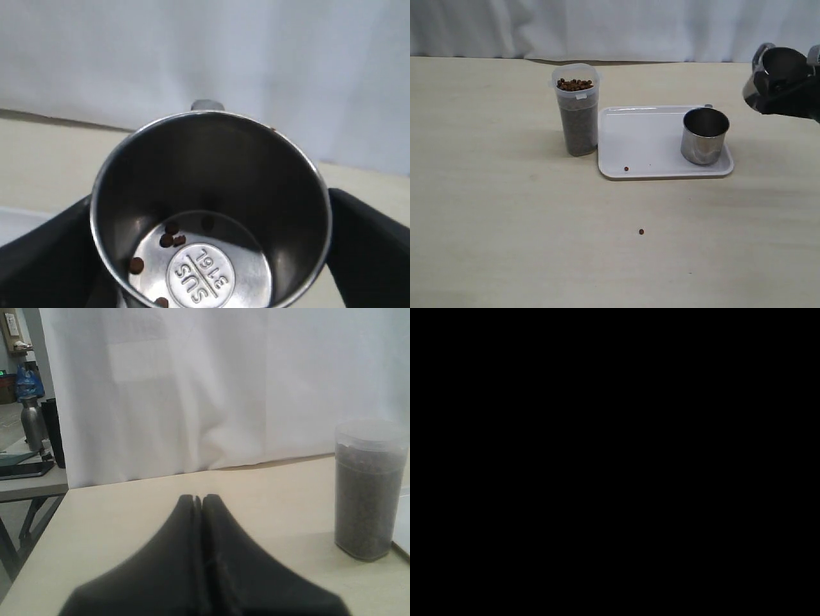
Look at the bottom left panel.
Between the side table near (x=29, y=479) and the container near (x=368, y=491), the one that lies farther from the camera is the side table.
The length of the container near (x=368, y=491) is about 19.1 cm.
